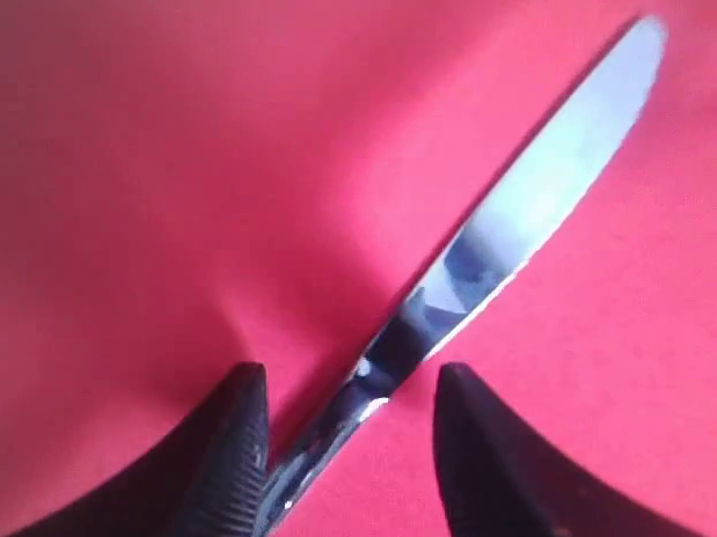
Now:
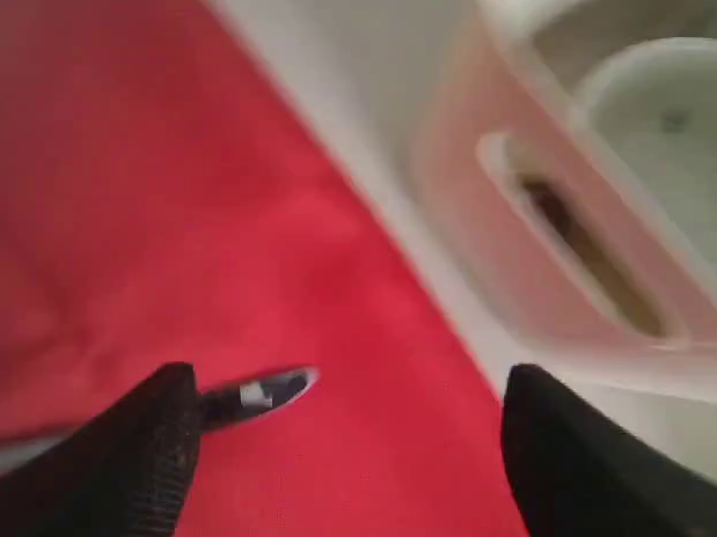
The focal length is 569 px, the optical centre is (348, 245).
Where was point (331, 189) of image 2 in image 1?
out of view
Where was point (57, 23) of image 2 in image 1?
out of view
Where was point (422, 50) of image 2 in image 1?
out of view
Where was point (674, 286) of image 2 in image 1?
out of view
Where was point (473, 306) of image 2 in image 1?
out of view
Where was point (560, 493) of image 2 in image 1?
on the gripper
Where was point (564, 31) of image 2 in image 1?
out of view
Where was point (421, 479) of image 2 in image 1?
out of view
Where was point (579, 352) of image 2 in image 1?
out of view
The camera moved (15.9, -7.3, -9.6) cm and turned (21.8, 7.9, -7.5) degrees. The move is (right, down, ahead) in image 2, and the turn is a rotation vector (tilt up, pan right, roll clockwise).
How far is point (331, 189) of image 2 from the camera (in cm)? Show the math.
Same point in image 1: out of view, so can't triangulate
Depth ≈ 28.6 cm
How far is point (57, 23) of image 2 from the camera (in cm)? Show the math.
Same point in image 1: out of view, so can't triangulate
Depth ≈ 28.4 cm
